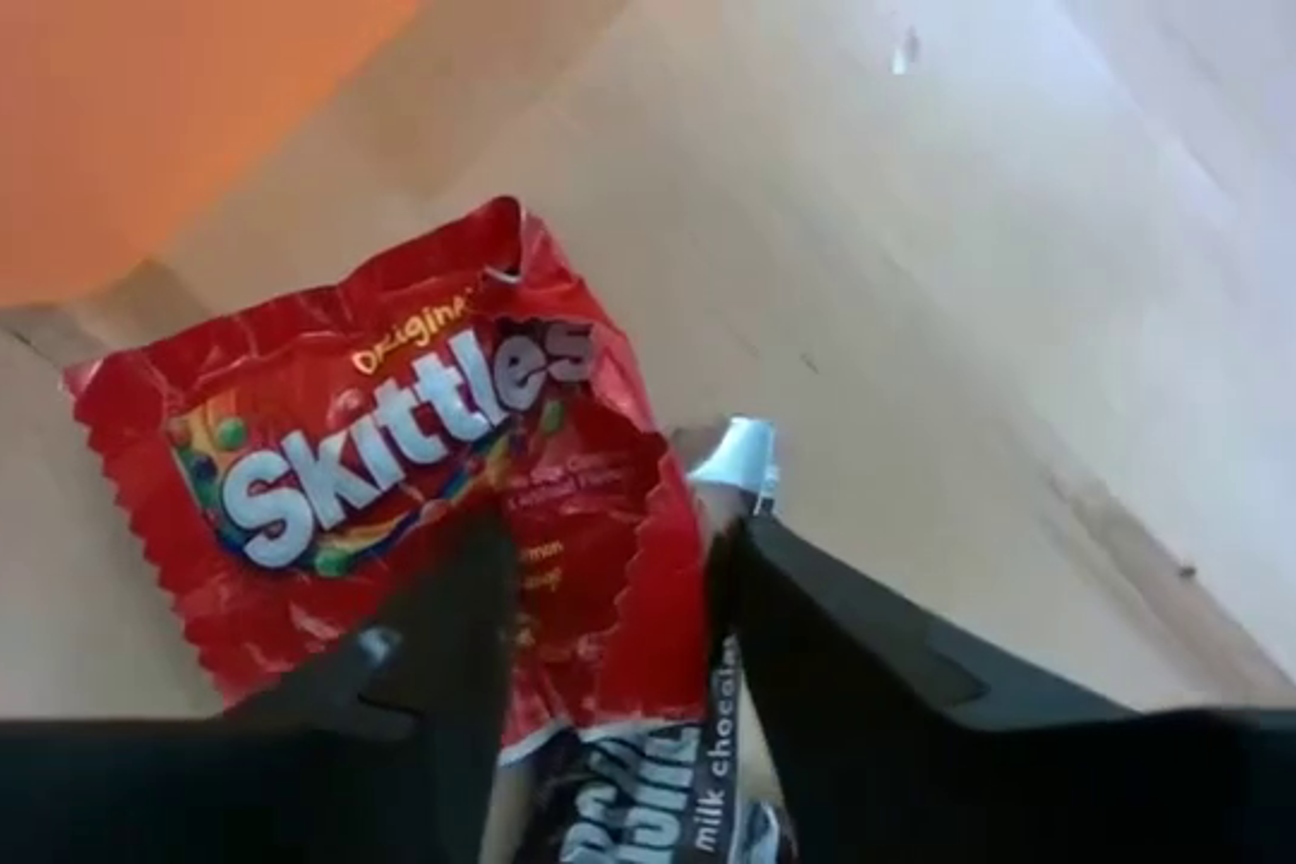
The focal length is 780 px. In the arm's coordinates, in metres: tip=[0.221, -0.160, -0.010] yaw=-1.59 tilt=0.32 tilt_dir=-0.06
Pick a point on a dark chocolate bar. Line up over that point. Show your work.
Dark chocolate bar: pixel (642, 774)
Going straight down, the gripper lands at: (639, 559)
Offset right in the picture: about 0.000 m
Offset up in the picture: about -0.027 m
Picture right, in the arm's axes = (cos(yaw), sin(yaw)) = (cos(-1.59), sin(-1.59)) = (-0.019, -1.000)
Picture up, in the arm's axes = (-sin(yaw), cos(yaw)) = (1.000, -0.019)
Move = offset right * picture right + offset up * picture up = 0.000 * (-0.019, -1.000) + (-0.027) * (1.000, -0.019) = (-0.027, 0.001) m
New position = tip + move = (0.221, -0.160) + (-0.027, 0.001) = (0.194, -0.159) m
Distance to move = sqrt((-0.027)^2 + 0.001^2) = 0.027 m
Lined up already (within 0.02 m)? 0.027 >= 0.02, so no
